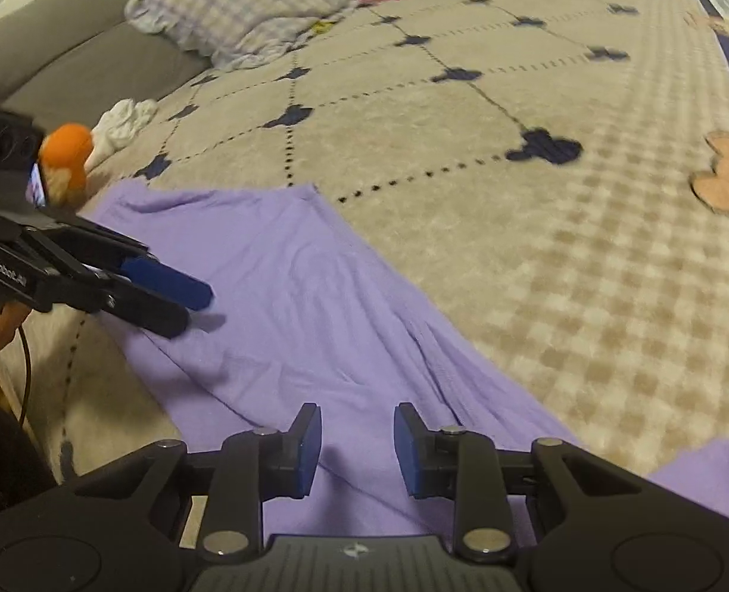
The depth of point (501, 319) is 22.9 cm.
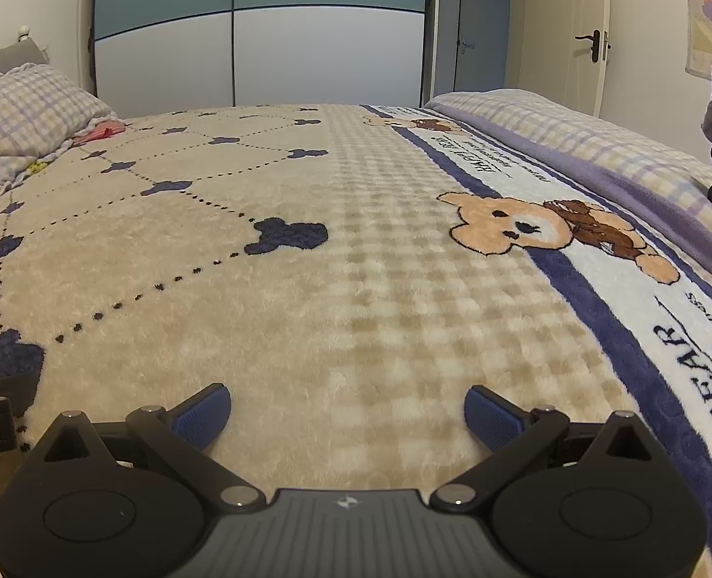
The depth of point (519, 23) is 185.2 cm.
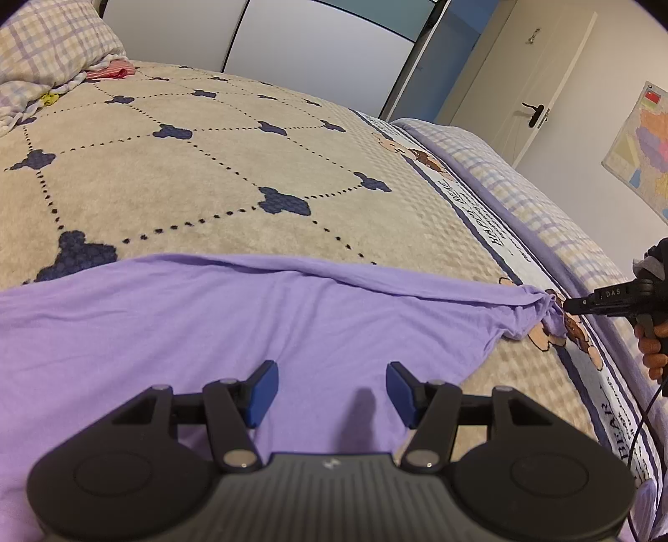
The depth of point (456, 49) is 228.3 cm.
